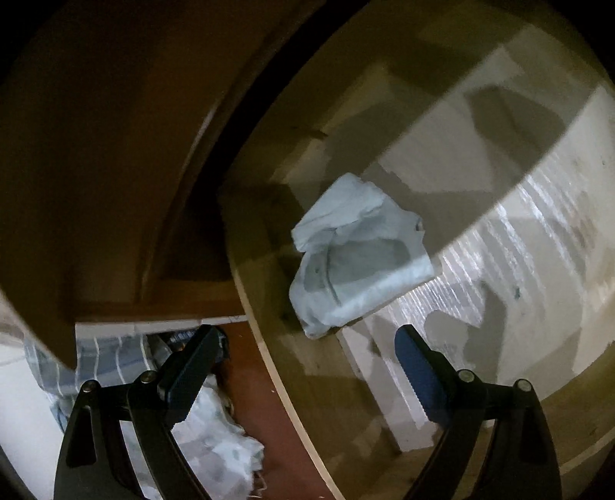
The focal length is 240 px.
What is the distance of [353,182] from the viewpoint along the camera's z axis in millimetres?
134

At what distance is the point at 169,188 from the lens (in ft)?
0.269

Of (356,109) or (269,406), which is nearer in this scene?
(356,109)

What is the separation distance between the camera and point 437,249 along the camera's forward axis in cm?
12.6

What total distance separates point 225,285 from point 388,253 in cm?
11.5

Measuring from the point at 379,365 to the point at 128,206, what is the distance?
171mm

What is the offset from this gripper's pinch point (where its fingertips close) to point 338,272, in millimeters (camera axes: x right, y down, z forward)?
(18, -28, 1)

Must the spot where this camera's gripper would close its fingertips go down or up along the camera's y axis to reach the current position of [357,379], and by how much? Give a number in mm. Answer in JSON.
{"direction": "down", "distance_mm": 51}

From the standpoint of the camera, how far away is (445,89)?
0.112 metres

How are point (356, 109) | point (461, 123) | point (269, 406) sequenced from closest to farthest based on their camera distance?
point (461, 123)
point (356, 109)
point (269, 406)

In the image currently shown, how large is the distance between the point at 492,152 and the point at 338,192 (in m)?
0.104

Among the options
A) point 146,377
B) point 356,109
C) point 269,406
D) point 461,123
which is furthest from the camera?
point 269,406

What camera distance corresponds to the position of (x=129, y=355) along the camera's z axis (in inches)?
21.89

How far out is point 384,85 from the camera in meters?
0.145

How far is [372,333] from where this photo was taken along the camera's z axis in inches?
6.07

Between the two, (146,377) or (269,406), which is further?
(269,406)

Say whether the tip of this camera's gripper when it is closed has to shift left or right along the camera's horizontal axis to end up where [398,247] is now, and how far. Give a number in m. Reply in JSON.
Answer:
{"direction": "right", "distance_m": 0.048}

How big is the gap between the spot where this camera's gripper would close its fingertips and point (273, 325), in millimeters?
25

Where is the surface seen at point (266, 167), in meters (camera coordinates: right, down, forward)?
(-0.035, -0.084, 0.198)

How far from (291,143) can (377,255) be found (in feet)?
0.426

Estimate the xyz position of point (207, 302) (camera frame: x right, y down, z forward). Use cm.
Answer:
(-7.1, 3.0, 16.0)

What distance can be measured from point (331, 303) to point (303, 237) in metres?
0.048

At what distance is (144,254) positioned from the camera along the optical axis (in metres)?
0.100

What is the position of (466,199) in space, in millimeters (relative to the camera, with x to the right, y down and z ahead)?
(95, -36, 113)

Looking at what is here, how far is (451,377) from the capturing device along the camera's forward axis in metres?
0.064

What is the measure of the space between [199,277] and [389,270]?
0.402 feet

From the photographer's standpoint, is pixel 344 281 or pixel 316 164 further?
pixel 316 164
